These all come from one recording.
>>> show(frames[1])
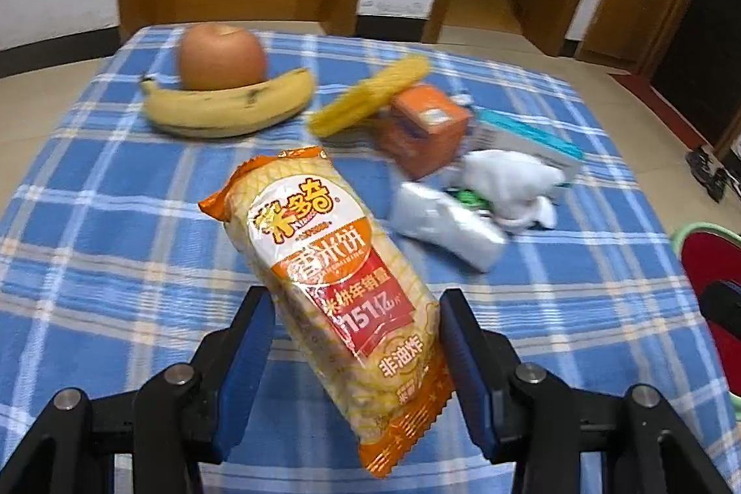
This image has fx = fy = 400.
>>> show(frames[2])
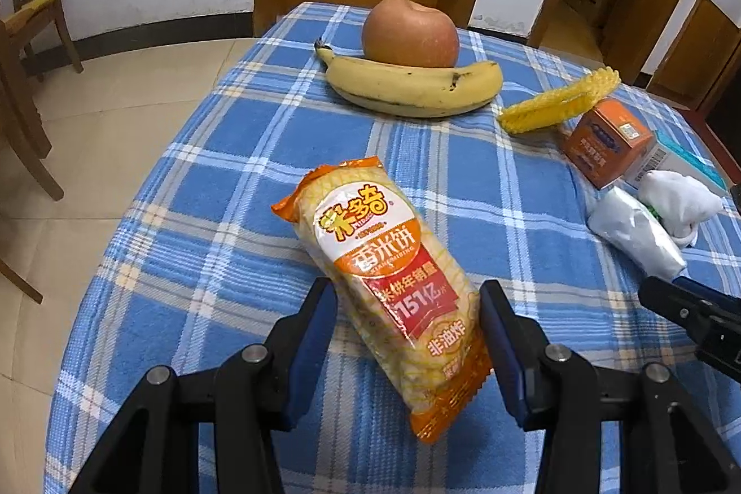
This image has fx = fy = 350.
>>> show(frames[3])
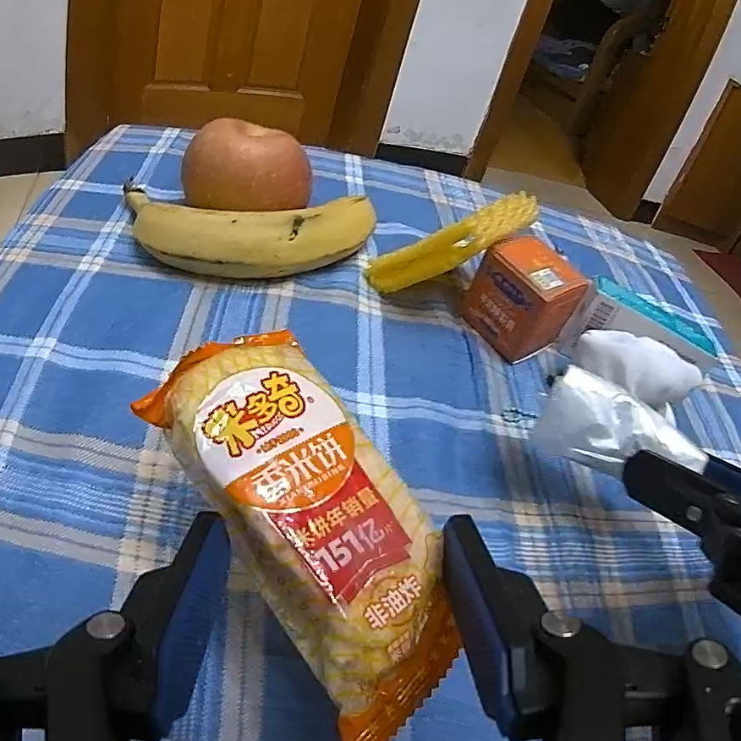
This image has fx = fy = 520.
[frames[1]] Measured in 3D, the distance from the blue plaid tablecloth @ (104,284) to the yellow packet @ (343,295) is 16.3 centimeters.
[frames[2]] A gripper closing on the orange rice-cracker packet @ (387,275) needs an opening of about 4.2 centimeters.
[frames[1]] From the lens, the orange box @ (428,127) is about 25.5 centimeters away.
